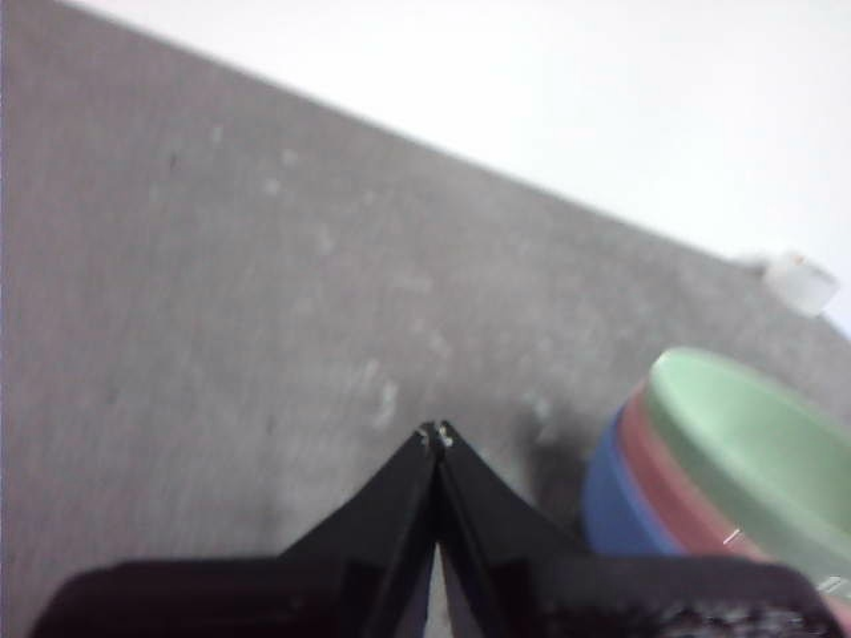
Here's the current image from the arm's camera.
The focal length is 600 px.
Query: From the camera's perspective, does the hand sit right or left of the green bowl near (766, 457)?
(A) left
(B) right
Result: A
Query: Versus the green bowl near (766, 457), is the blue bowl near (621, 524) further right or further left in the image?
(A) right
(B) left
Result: B
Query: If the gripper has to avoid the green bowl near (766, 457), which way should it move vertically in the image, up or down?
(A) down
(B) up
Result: B
